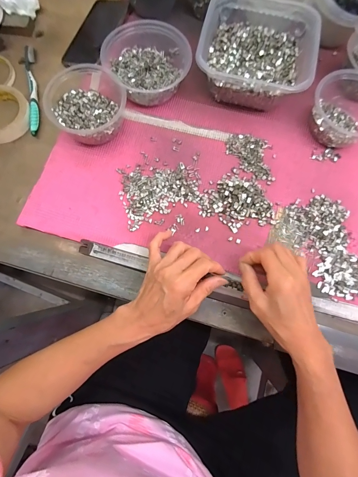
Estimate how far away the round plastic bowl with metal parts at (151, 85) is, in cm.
42.9
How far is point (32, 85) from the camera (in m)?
0.448
